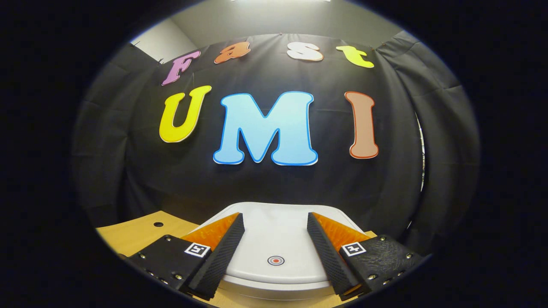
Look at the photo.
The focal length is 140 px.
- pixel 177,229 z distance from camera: 0.426 m.
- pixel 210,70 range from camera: 0.515 m.
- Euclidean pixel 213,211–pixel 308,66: 0.823 m.
